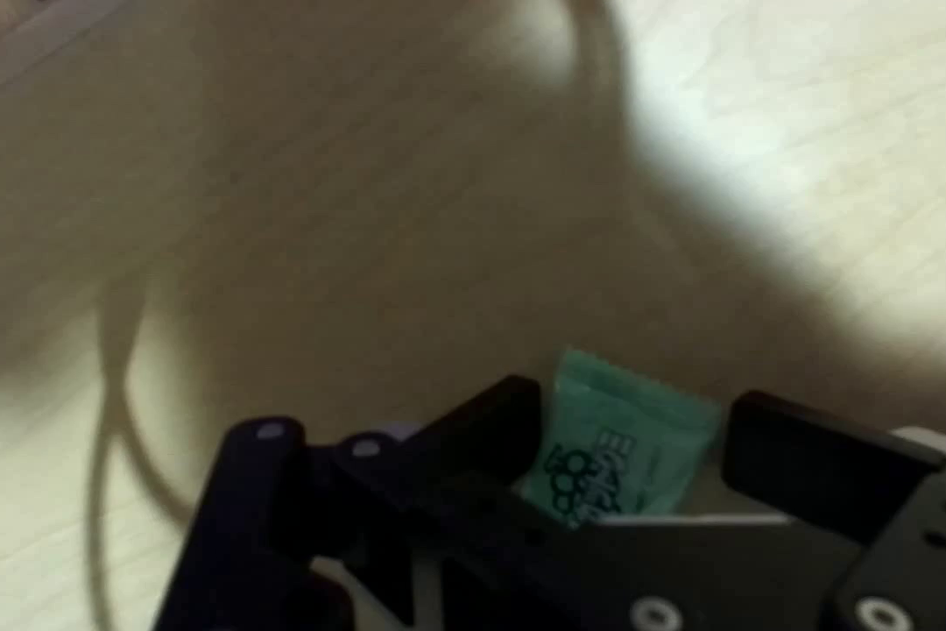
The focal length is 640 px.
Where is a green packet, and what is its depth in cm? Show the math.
Position in the image: (631, 430)
Edge pixels: (547, 428), (690, 484)
Apparent size = √((690 - 547)² + (484 - 428)²) = 154 px
Physical size ≈ 3.4 cm
Depth = focal length · physical size / apparent size = 640 · 3.4 / 154 = 14.1 cm
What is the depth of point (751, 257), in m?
0.15
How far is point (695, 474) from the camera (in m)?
0.14
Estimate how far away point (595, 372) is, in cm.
14.9
